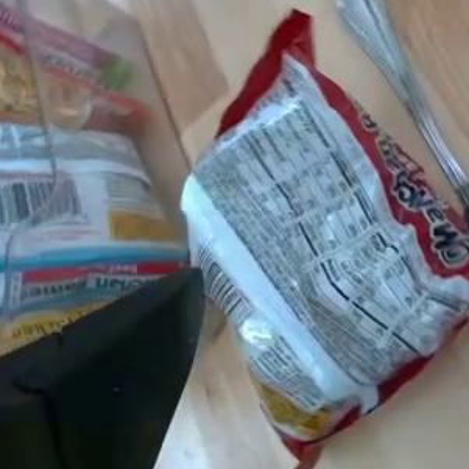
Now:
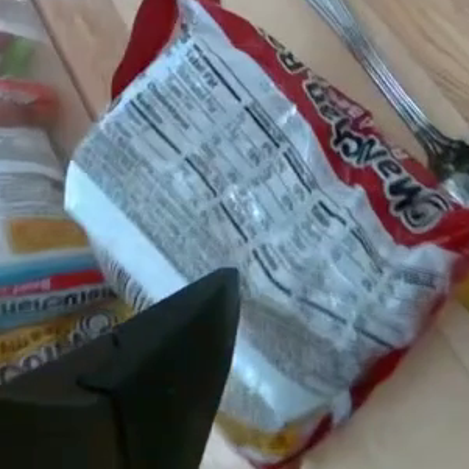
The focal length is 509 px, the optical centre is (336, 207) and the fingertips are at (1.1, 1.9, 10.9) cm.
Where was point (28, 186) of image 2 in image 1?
[126, 185]
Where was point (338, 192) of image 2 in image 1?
[393, 227]
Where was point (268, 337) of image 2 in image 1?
[326, 331]
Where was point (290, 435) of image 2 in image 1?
[322, 418]
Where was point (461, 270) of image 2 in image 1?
out of view
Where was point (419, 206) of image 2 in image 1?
[454, 248]
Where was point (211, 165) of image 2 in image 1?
[296, 192]
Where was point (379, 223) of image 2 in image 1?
[422, 256]
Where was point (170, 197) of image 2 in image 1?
[263, 212]
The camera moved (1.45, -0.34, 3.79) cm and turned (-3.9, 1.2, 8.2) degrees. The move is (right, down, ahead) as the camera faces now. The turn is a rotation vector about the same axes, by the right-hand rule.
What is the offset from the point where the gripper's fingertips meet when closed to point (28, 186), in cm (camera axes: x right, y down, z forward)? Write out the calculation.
Match in image 1: (126, 185)
Lens distortion: small
Without the rotation = (126, 185) rotated by (3.9, -1.2, -8.2) degrees = (109, 181)
Disparity in x = 109 - 28 = 81 px
Pixels from centre = 109 - 336 = -227 px
Depth = (focal length * move right - pixels from centre * move ahead) / disparity = (509 * 1.45 - (-227) * 3.79) / 81 = (738.05 - (-860.33)) / 81 = 1598.38 / 81 = 19.7 cm
Right of the camera = (x - centre x) * depth / focal length = (28 - 336) * 19.7 / 509 = -11.9 cm
Down from the camera = (y - centre y) * depth / focal length = (186 - 207) * 19.7 / 509 = -0.8 cm
From the fingertips = (right, down, depth) - fingertips = (-11.9, -0.8, 19.7) - (1.1, 1.9, 10.9) = (-13.0, -2.7, 8.8) cm
Between the fingers? no
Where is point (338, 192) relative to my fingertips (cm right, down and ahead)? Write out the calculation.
Match in image 1: (393, 227)
Lens distortion: small
Without the rotation = (393, 227) rotated by (3.9, -1.2, -8.2) degrees = (382, 185)
Disparity in x = 382 - 338 = 44 px
Pixels from centre = 382 - 336 = 46 px
Depth = (focal length * move right - pixels from centre * move ahead) / disparity = (509 * 1.45 - 46 * 3.79) / 44 = (738.05 - 174.34) / 44 = 563.71 / 44 = 12.8 cm
Right of the camera = (x - centre x) * depth / focal length = (338 - 336) * 12.8 / 509 = 0.1 cm
Down from the camera = (y - centre y) * depth / focal length = (192 - 207) * 12.8 / 509 = -0.4 cm
From the fingertips = (right, down, depth) - fingertips = (0.1, -0.4, 12.8) - (1.1, 1.9, 10.9) = (-1.0, -2.3, 1.9) cm
Between the fingers? no
